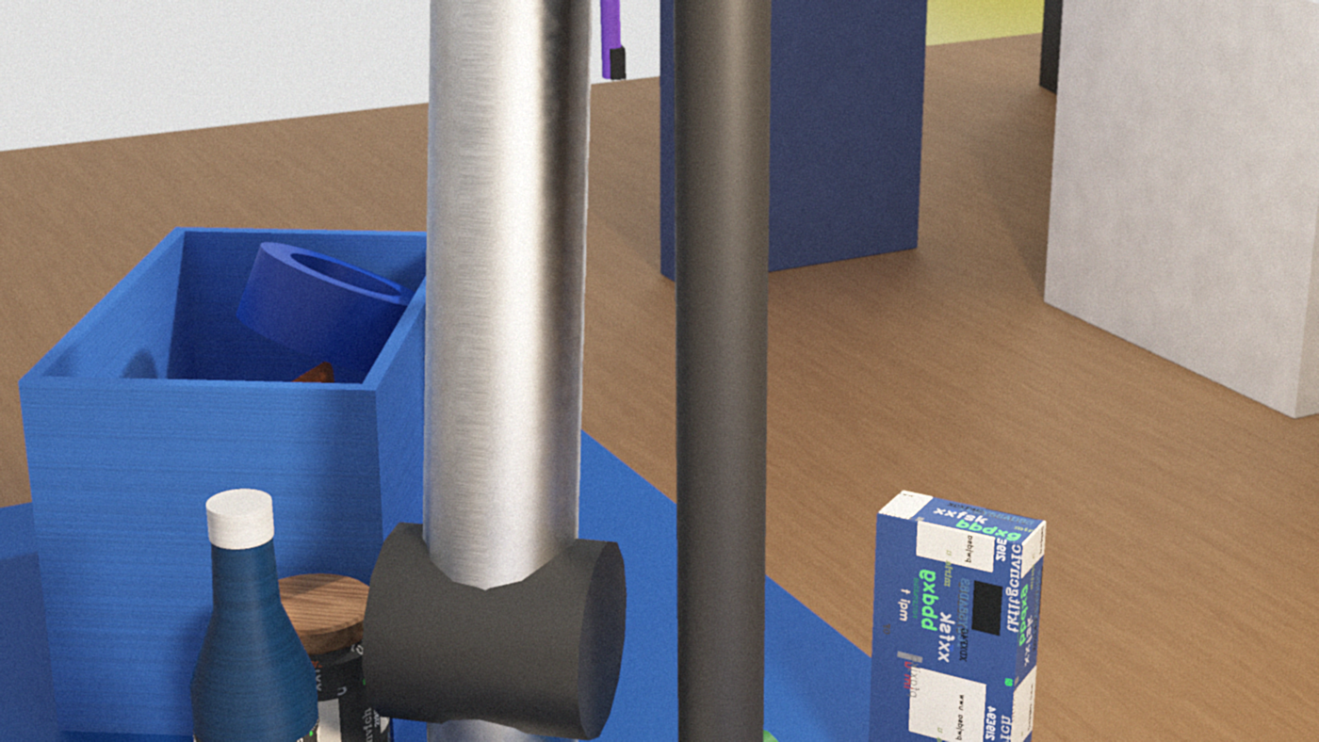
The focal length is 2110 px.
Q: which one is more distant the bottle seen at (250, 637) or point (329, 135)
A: Point (329, 135).
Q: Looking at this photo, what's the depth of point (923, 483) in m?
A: Roughly 3.43 metres.
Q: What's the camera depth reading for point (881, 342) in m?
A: Roughly 4.07 metres.
